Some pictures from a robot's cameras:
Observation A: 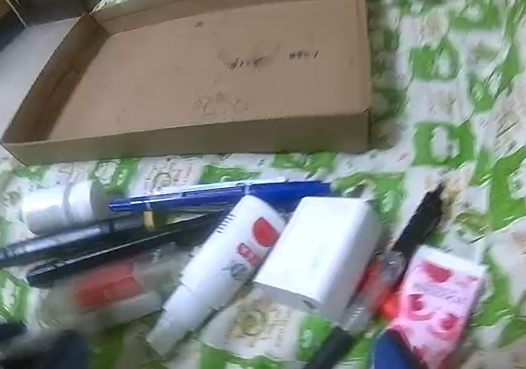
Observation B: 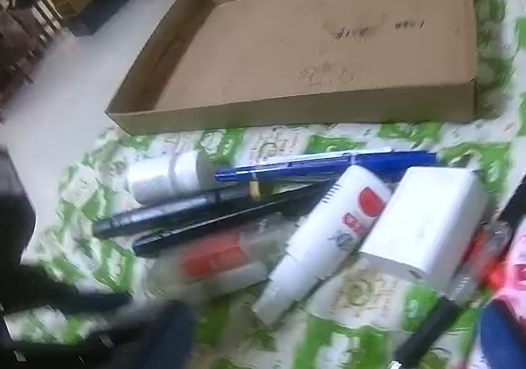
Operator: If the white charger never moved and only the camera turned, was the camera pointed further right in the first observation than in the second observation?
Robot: yes
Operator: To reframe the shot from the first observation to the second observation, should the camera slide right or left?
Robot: left
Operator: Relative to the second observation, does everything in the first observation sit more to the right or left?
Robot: left
